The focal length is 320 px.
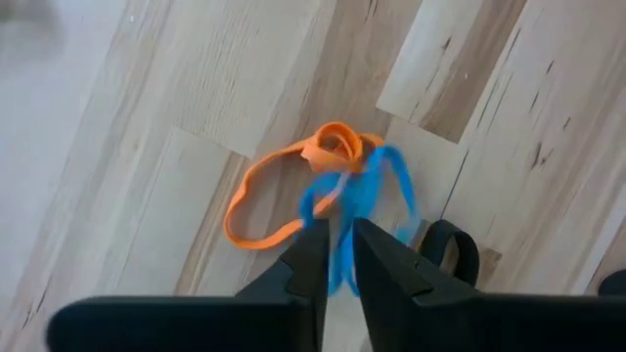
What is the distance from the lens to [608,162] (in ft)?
0.49

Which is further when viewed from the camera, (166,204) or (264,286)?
(166,204)

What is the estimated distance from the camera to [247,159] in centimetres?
15.7

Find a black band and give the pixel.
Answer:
[451, 249]

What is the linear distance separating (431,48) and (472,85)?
0.03 metres

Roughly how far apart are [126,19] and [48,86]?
0.173 feet

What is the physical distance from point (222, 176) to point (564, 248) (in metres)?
0.17

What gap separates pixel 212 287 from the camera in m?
0.16

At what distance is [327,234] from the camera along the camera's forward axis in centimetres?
9.1

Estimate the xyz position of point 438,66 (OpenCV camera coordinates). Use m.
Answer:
(0.058, -0.053, 0.149)

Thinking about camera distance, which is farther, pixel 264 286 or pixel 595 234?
pixel 595 234

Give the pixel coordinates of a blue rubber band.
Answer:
(377,186)

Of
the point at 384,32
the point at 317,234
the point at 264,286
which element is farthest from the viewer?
the point at 384,32

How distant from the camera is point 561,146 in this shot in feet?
0.49

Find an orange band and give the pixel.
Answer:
(258, 190)

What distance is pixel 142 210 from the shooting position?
161mm

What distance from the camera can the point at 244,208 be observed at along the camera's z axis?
157mm

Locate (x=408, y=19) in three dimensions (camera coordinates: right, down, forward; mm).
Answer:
(44, -75, 148)

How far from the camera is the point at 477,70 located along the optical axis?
149 millimetres

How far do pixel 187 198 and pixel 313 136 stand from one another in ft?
0.23
